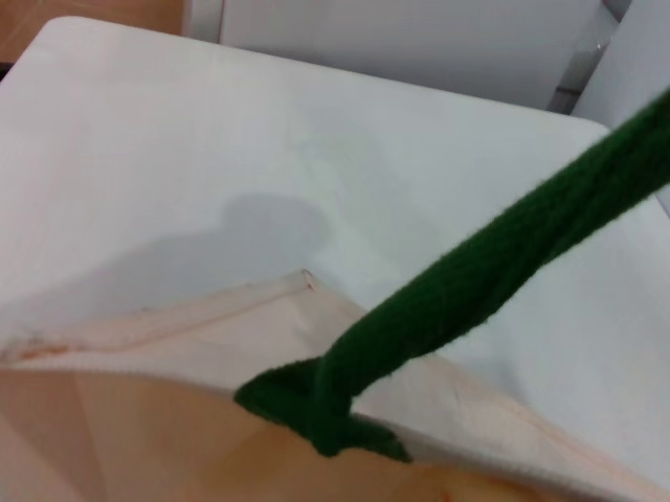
which one is more distant the point at <216, 174> or the point at <611, 427>

The point at <216, 174>.

Now determine: the point at <56, 187> or the point at <450, 230>, which is farther from the camera?

The point at <450, 230>.

What is the depth value of the point at <572, 282>?

45.2cm.

What's the distance from my viewpoint to the point at <422, 252>?

43.8cm.

how far away is the point at <324, 268> from the camera in this shot

39.9cm.

How far apart are the point at <216, 174> and the point at <450, 230> in real space, point to point?

17.4cm.

Find the distance between the point at <56, 187> and the point at <324, 268>.

17.6cm.

